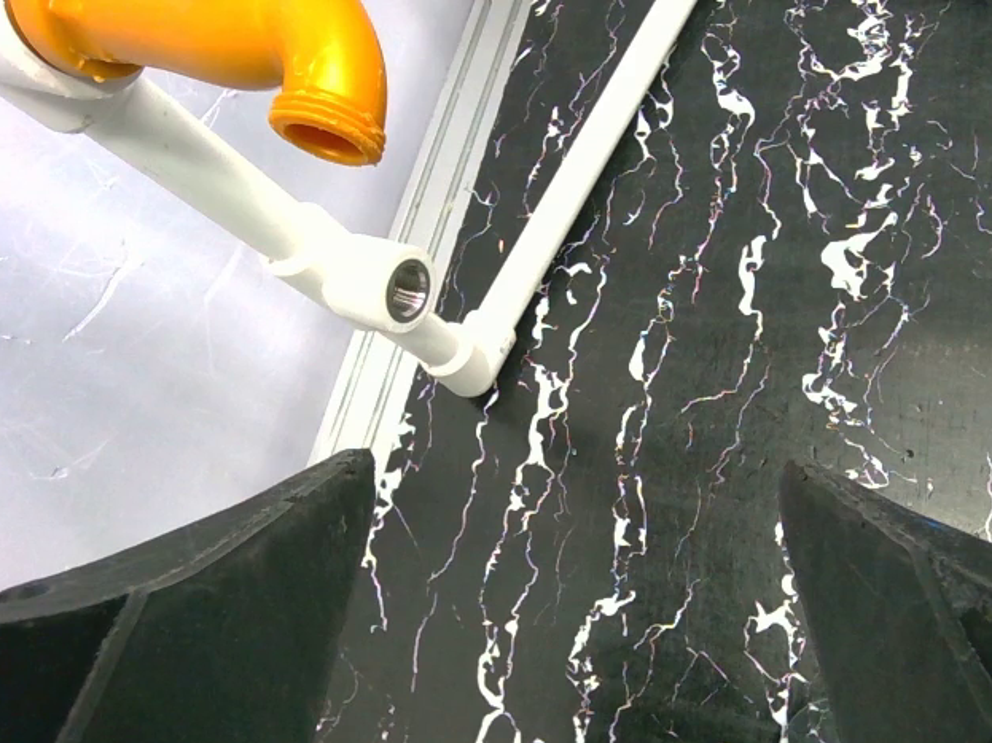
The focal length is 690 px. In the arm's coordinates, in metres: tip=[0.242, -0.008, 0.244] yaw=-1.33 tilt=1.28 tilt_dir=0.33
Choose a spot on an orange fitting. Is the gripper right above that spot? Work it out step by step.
Orange fitting: pixel (238, 43)
Where the gripper would land: (707, 588)
Error right in the picture ≈ -0.046 m
Error up in the picture ≈ 0.068 m
Picture right, in the arm's axes = (cos(yaw), sin(yaw)) = (cos(-1.33), sin(-1.33)) = (0.238, -0.971)
Picture up, in the arm's axes = (-sin(yaw), cos(yaw)) = (0.971, 0.238)
Move = error right · picture right + error up · picture up = -0.046 · (0.238, -0.971) + 0.068 · (0.971, 0.238) = (0.055, 0.061) m
Target = tip + move = (0.242, -0.008) + (0.055, 0.061) = (0.297, 0.053) m
Distance to move = √(0.055² + 0.061²) = 0.082 m
Lined up (within 0.02 m)? 0.082 ≥ 0.02, so no
